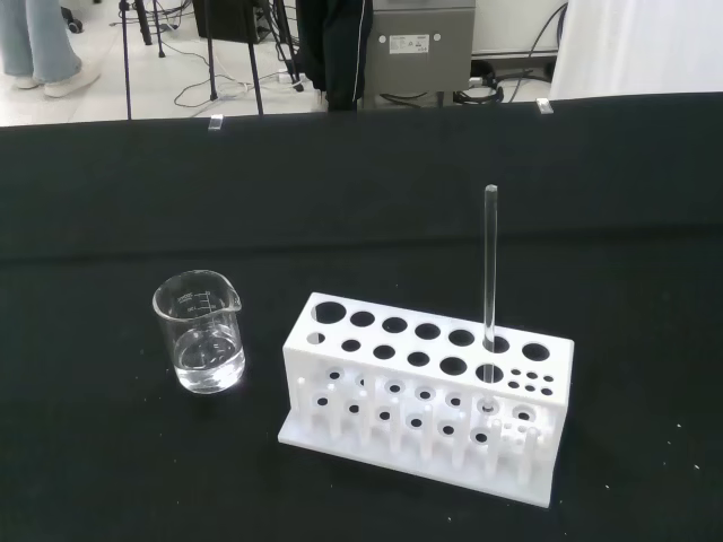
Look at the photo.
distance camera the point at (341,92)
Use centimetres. The camera is 232.5 centimetres from the point at (341,92).
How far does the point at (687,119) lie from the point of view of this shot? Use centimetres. The point at (687,119) sits about 102.0 centimetres away.
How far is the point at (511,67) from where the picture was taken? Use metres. It's roughly 2.851 metres from the lens.
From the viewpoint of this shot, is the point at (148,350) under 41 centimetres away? no
